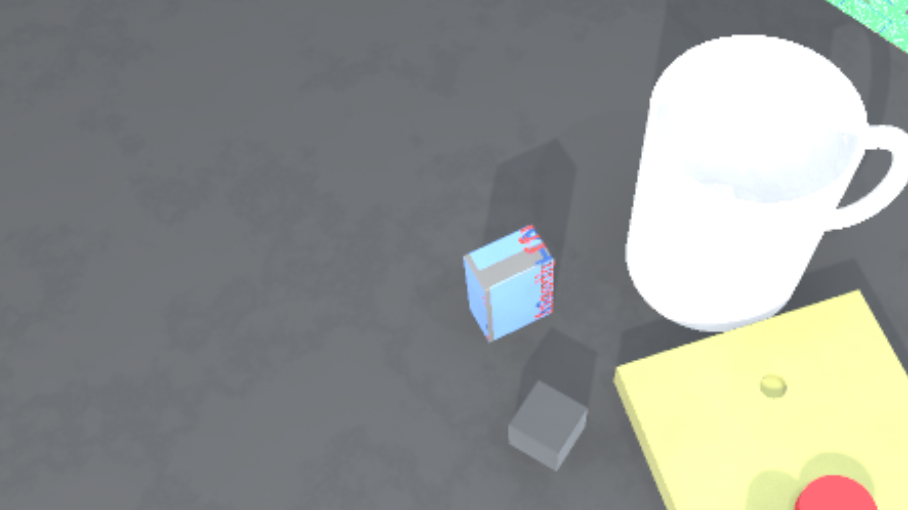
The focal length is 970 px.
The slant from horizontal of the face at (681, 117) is 90 deg.
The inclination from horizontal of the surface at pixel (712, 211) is 90 deg.
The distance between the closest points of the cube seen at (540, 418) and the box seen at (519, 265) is 1.5 inches.
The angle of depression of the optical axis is 59 deg.
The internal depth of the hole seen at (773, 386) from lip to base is 0.2 inches.
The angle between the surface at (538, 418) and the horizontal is 0 deg.
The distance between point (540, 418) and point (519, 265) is 2.8 inches.
